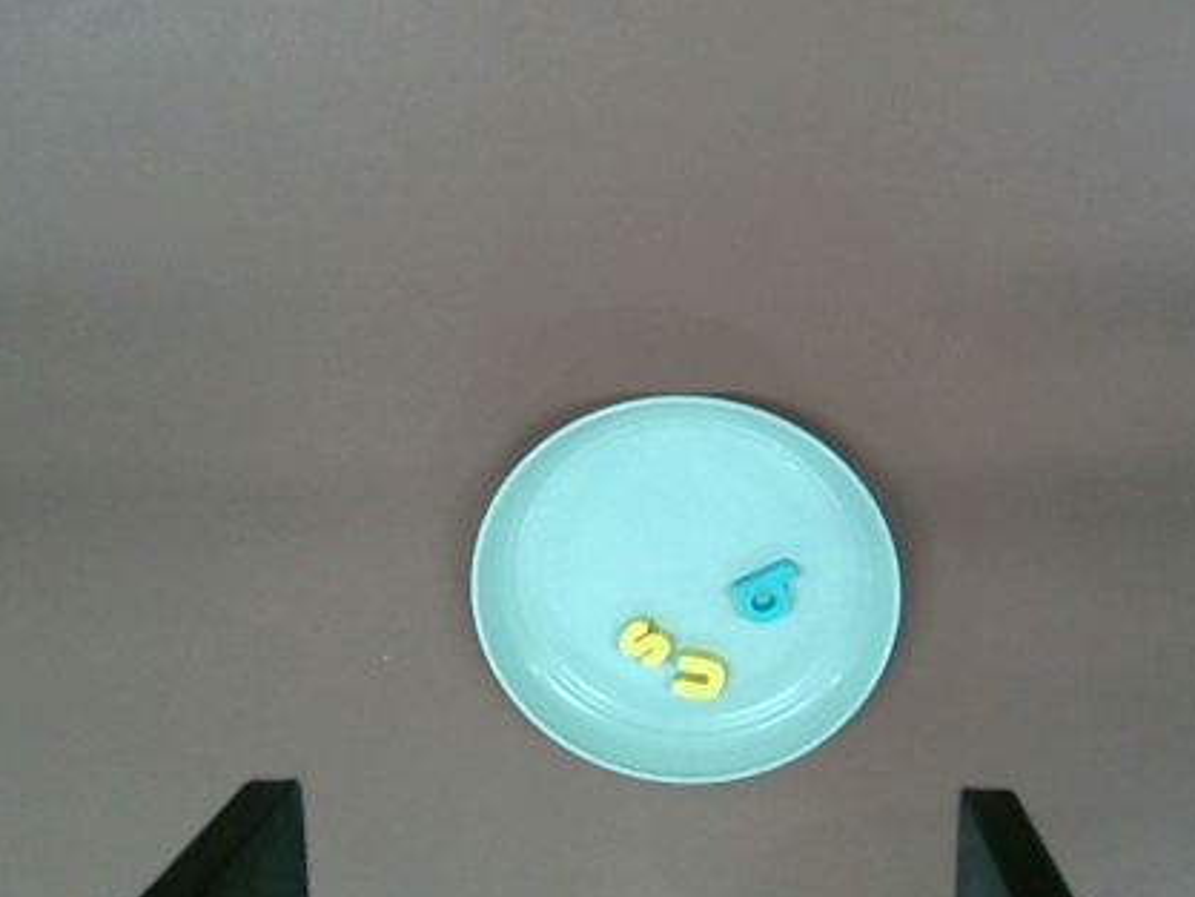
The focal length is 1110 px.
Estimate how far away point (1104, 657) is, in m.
0.540
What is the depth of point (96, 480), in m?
0.530
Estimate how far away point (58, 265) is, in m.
0.499
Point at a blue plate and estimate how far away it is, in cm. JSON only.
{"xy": [666, 669], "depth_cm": 54.3}
